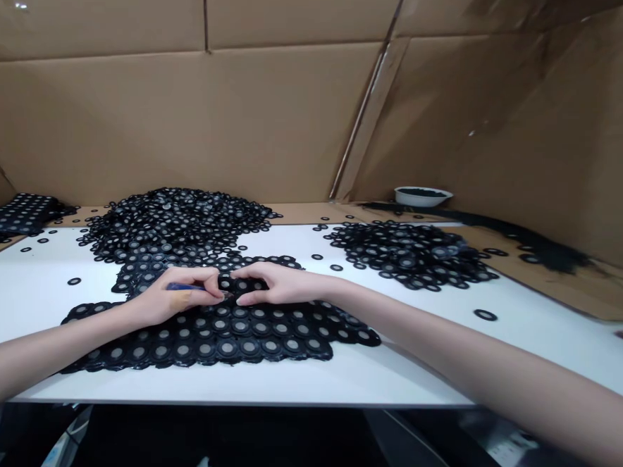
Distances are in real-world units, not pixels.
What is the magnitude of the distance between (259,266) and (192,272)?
86 mm

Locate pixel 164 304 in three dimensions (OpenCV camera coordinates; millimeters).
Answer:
(-132, 92, 178)

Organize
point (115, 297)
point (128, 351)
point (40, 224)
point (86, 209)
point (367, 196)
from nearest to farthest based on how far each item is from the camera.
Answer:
point (128, 351) → point (115, 297) → point (40, 224) → point (86, 209) → point (367, 196)

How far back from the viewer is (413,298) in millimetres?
380

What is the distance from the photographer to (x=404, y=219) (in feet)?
2.20

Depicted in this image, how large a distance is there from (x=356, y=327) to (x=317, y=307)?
45 mm

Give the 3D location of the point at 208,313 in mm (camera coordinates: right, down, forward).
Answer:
(-113, 129, 240)

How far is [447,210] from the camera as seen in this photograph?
29.88 inches

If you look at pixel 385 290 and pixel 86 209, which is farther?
pixel 86 209

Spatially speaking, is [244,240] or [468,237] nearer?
[244,240]

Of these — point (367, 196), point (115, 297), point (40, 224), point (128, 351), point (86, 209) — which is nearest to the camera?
point (128, 351)

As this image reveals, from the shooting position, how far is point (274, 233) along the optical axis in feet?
1.65

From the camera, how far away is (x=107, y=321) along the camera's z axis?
0.15 m

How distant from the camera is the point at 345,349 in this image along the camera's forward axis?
0.26 meters

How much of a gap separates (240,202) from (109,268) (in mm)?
371

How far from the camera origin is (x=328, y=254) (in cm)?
44.9

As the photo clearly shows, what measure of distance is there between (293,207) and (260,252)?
314 millimetres

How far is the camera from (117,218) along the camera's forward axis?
0.36 meters

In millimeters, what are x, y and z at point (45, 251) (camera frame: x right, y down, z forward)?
(-488, 46, 264)

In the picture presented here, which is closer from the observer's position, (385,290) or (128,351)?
(128,351)

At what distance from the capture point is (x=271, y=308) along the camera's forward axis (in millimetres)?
275

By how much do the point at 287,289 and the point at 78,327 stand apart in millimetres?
214

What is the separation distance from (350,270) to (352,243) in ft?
0.30
